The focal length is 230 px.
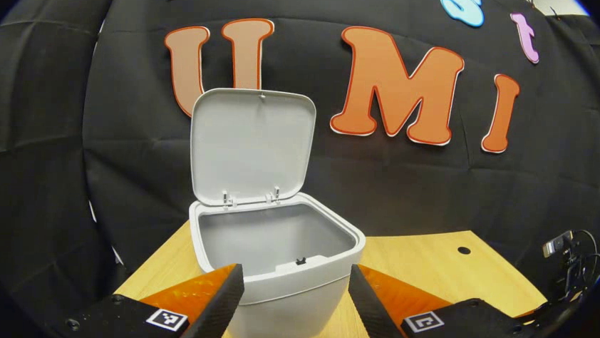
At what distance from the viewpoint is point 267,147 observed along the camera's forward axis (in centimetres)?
38.4

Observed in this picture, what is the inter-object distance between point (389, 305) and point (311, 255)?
1.300ft

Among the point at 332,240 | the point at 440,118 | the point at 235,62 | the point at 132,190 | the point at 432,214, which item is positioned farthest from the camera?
the point at 432,214

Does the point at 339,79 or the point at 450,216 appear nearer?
the point at 339,79

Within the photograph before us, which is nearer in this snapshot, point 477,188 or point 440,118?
point 440,118

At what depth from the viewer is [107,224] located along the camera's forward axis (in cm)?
63.6

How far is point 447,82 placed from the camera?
1.621 ft

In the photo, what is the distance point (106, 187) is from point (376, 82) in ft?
3.096

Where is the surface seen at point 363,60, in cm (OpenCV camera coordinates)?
(16.0, -30.3, 49.3)

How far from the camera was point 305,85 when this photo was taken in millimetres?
534

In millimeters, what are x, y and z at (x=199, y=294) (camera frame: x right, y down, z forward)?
(-53, 77, 96)

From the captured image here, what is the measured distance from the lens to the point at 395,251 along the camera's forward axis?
692 mm

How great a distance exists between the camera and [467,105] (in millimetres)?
529

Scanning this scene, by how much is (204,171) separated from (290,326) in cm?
31.7

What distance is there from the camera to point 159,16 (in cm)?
43.9

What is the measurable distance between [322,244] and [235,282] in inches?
11.89

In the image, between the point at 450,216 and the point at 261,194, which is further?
the point at 450,216

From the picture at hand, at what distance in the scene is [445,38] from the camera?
1.479 feet

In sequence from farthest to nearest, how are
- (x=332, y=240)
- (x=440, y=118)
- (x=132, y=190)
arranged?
(x=132, y=190) → (x=440, y=118) → (x=332, y=240)

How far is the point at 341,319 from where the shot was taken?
415mm

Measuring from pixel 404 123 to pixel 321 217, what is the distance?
1.237ft

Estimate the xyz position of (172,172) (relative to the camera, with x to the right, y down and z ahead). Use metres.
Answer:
(-0.416, 0.018, 0.666)

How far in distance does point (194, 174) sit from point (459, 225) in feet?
3.117
